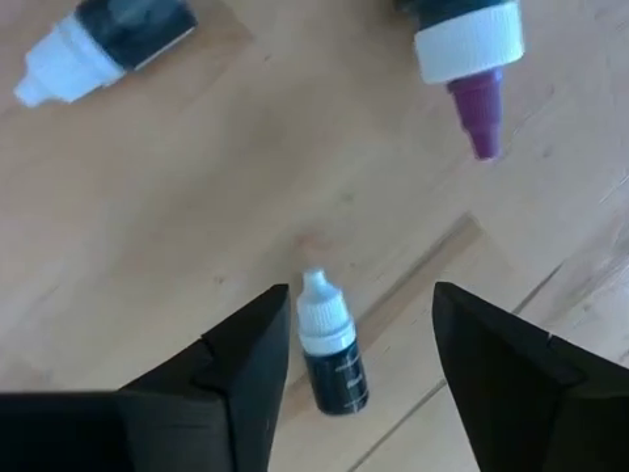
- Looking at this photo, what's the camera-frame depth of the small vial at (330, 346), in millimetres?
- 133mm
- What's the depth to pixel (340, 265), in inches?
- 5.7in
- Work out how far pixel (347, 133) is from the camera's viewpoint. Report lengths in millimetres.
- 135mm
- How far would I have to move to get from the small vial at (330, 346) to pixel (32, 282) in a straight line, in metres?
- 0.093m
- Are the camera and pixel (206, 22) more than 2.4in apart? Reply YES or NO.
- YES
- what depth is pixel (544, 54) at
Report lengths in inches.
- 5.4in
